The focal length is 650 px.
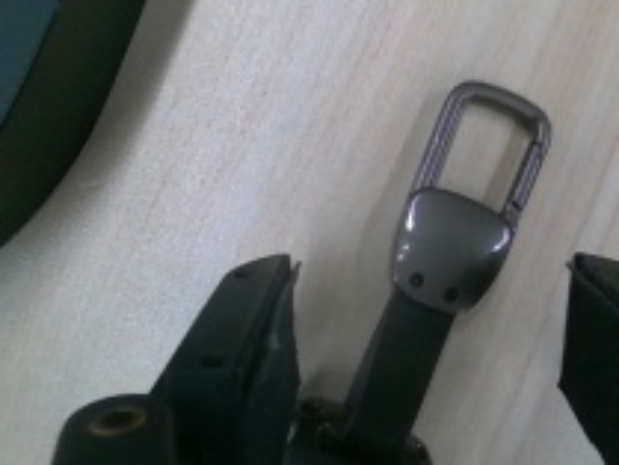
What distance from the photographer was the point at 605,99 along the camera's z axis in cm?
12.3

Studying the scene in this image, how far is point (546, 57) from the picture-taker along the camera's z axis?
0.123 meters

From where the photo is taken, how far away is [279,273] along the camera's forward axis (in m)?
0.093

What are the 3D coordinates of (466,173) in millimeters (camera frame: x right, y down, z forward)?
(31, -12, 124)

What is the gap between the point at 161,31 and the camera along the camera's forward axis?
0.415 ft

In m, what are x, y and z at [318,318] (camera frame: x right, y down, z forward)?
(0.002, 0.017, 0.127)

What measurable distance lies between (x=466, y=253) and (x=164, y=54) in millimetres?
68

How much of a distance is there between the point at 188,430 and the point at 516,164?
0.084 meters

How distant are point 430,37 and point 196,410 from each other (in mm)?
87

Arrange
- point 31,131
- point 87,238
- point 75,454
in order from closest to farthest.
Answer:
point 75,454
point 31,131
point 87,238

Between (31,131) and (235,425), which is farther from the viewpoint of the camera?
(31,131)

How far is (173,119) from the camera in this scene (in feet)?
0.416

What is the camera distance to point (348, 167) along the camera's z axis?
12.6 cm

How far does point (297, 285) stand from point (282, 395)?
0.039 meters

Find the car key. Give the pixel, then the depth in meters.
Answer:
(395,398), 0.112 meters

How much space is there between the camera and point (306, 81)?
0.412 ft

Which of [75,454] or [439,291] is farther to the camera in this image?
[439,291]

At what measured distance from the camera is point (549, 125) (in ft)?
0.396
